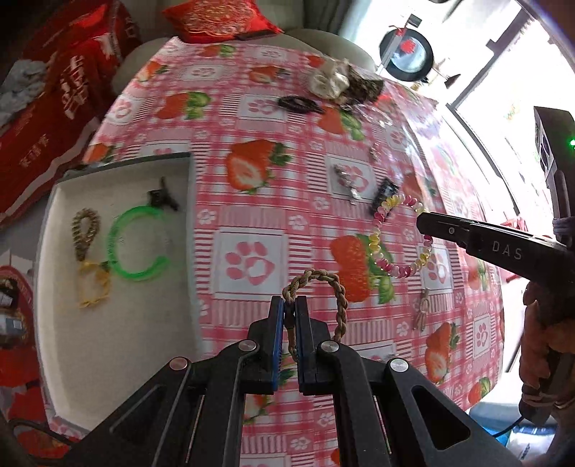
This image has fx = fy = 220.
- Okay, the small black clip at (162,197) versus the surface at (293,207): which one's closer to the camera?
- The small black clip at (162,197)
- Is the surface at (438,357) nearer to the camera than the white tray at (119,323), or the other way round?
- The white tray at (119,323)
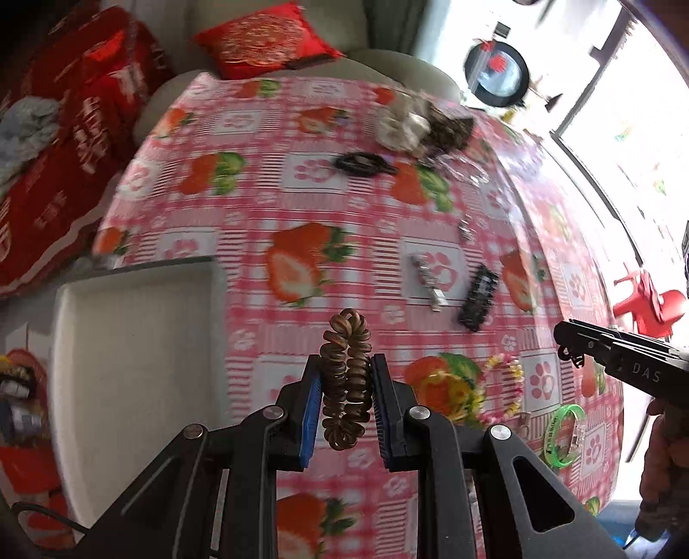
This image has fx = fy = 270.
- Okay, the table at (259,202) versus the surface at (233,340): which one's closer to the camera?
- The surface at (233,340)
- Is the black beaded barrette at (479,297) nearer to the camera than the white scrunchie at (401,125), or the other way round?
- The black beaded barrette
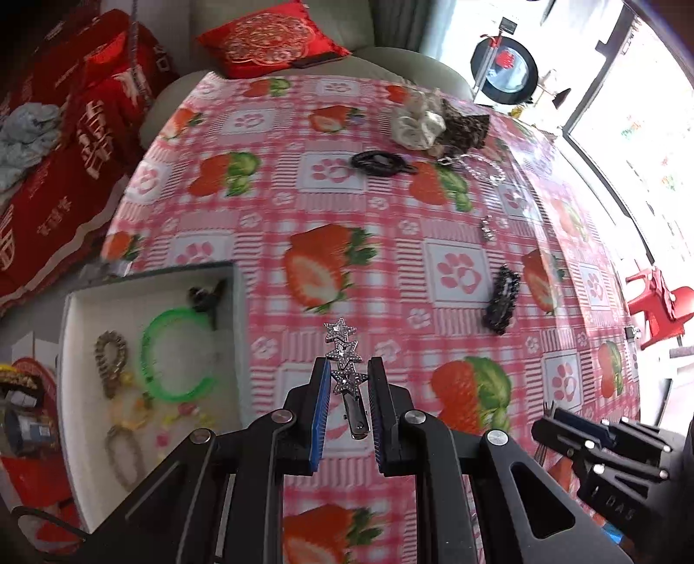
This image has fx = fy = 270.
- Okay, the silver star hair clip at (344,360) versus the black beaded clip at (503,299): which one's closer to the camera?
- The silver star hair clip
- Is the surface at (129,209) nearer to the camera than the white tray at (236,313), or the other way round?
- The white tray at (236,313)
